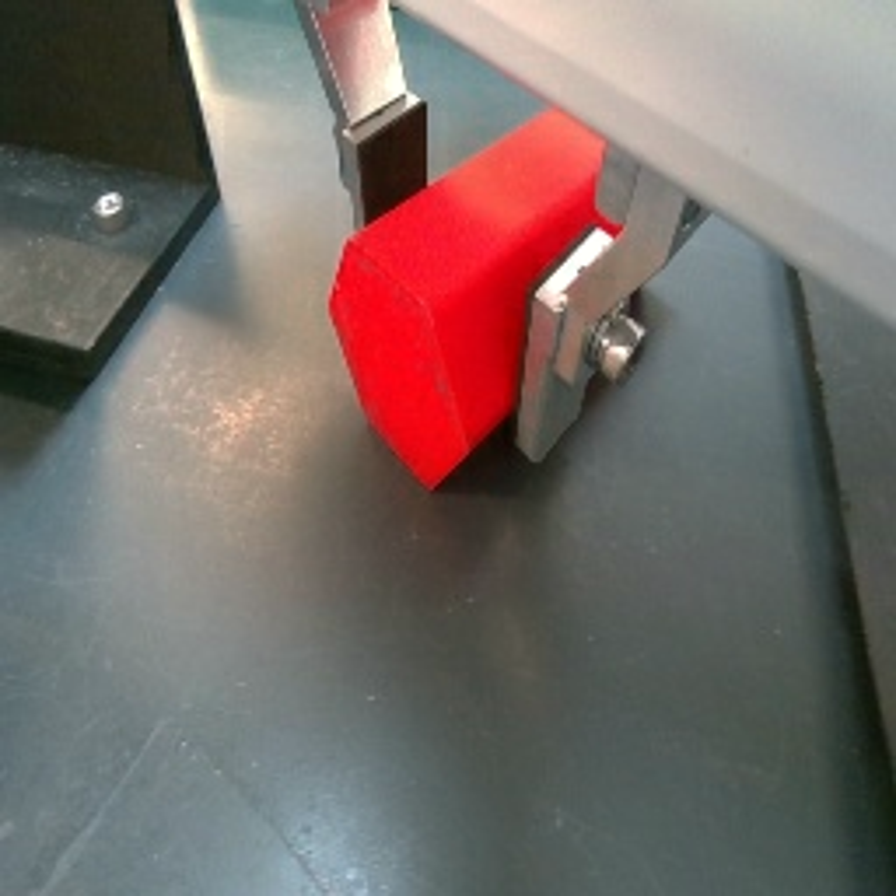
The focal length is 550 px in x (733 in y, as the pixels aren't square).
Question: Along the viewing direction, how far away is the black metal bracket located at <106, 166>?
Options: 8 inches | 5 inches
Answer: 8 inches

